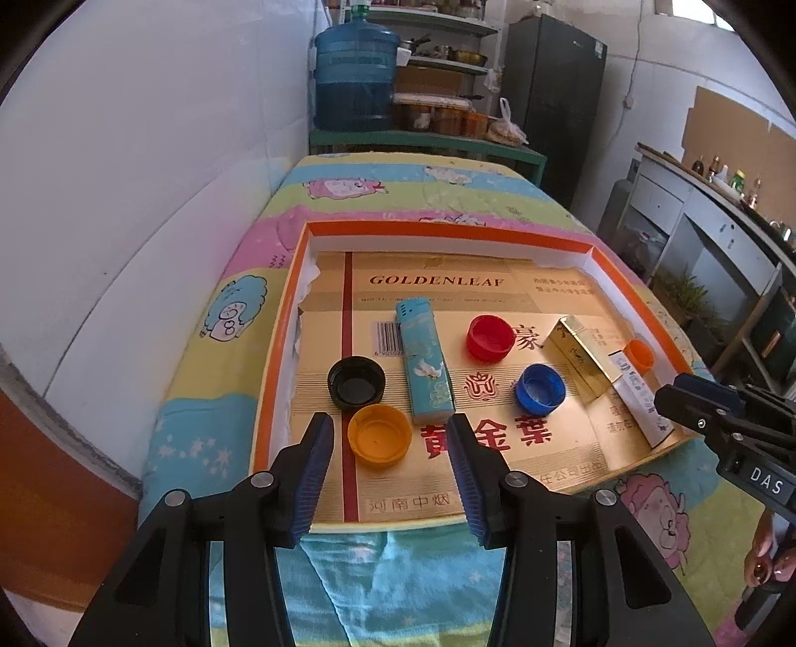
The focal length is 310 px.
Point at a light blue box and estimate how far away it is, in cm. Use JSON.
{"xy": [424, 362], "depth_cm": 16.7}
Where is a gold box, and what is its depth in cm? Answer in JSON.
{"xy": [570, 335], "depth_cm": 18.7}
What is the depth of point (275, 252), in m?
0.266
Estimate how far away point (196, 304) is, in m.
0.207
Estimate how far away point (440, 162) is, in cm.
56.8
